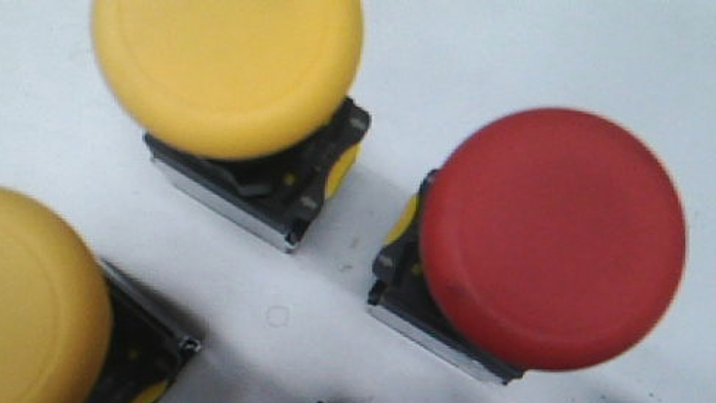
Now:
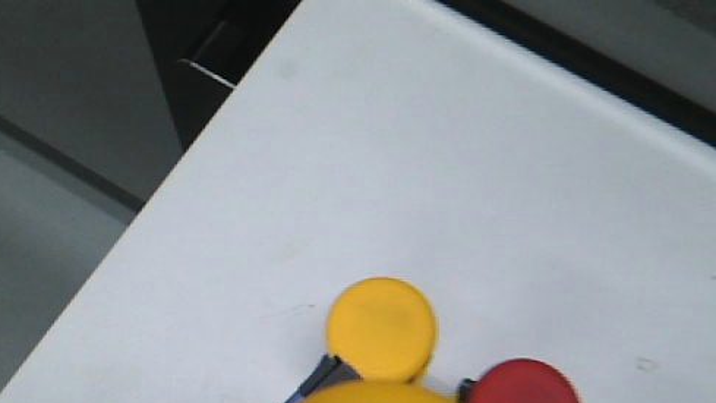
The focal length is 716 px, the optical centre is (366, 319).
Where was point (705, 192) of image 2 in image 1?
out of view
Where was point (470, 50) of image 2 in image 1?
out of view
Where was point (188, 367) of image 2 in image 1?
out of view
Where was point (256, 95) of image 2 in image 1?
out of view
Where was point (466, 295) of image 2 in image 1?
[454, 34]
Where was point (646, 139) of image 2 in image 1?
out of view
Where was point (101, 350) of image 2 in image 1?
out of view
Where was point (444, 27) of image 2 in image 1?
out of view
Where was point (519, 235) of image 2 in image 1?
out of view
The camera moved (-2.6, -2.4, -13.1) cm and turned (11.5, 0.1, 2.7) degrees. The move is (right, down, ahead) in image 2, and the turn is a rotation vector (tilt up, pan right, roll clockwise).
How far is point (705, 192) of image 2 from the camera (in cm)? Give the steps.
In image 1: out of view, so can't triangulate
Depth ≈ 34.8 cm
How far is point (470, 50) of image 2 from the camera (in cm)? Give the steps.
In image 1: out of view, so can't triangulate
Depth ≈ 36.2 cm
